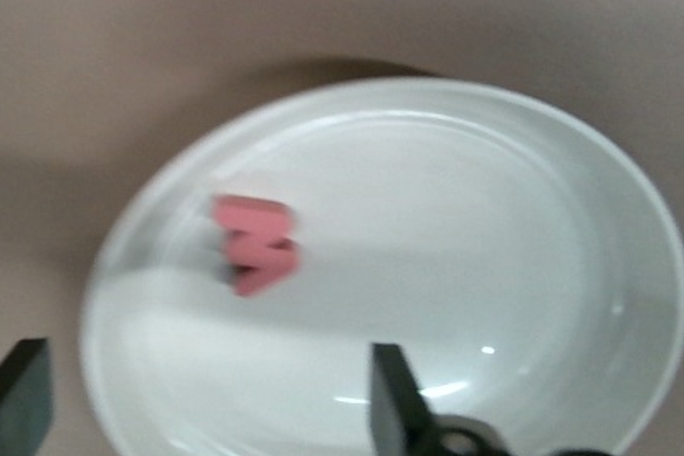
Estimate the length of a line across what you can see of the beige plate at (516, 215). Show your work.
Physical size ~ 19.6 cm
Edge pixels: (83, 370), (673, 221)
Size in pixels = sqrt((673 - 83)**2 + (370 - 221)**2) = 609 px
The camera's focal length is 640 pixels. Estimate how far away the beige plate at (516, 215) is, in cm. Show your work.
Depth = focal length * physical size / size in pixels = 640 * 19.6 / 609 = 20.6 cm
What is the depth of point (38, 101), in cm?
20.3
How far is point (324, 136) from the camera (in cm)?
20.0
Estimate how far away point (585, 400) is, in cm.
23.3
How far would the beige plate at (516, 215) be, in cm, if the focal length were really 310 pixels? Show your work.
Depth = focal length * physical size / size in pixels = 310 * 19.6 / 609 = 10.0 cm
